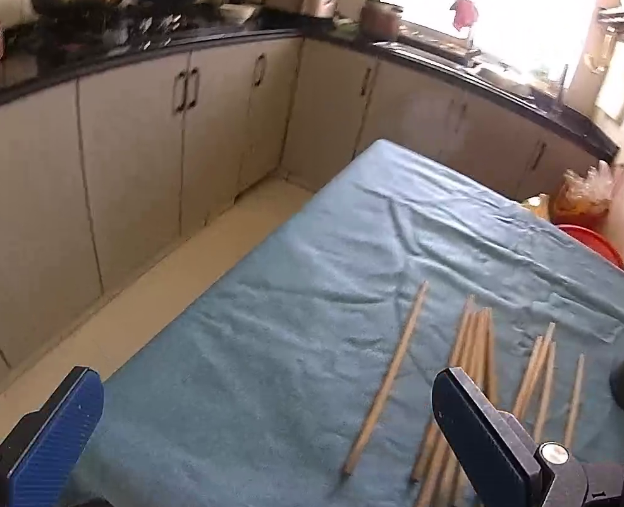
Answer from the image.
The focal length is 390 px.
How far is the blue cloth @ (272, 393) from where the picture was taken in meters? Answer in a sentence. Its depth is about 0.271 m.
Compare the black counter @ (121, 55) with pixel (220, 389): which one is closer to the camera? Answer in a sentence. Pixel (220, 389) is closer.
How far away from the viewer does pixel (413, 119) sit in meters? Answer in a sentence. That's 1.522 m.
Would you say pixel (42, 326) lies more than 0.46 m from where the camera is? Yes.
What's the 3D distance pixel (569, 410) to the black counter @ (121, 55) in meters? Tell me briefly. ~1.027 m
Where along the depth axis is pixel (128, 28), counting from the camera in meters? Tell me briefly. About 0.911 m.
